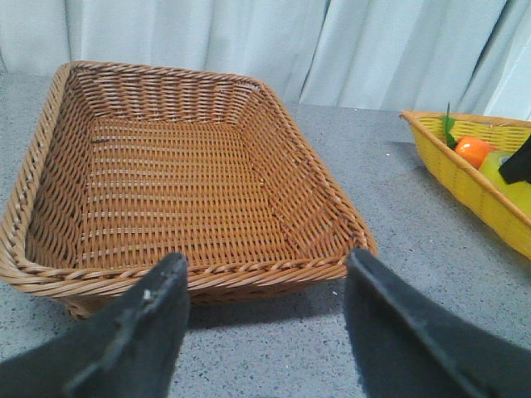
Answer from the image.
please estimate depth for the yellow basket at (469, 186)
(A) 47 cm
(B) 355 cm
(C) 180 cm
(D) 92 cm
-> A
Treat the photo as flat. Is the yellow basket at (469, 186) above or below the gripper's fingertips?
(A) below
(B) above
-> B
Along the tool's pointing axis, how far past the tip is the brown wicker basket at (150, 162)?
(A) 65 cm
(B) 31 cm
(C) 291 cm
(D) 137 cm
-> B
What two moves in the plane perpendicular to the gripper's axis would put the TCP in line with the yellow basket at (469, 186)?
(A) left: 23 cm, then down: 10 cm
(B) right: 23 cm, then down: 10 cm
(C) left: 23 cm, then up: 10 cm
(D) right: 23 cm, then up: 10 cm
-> B
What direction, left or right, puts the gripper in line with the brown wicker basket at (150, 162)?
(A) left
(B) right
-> A
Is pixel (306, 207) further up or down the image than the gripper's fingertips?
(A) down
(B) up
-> B
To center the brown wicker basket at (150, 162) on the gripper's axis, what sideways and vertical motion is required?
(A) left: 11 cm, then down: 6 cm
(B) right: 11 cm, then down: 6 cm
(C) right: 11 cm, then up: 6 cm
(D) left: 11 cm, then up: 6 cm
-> A
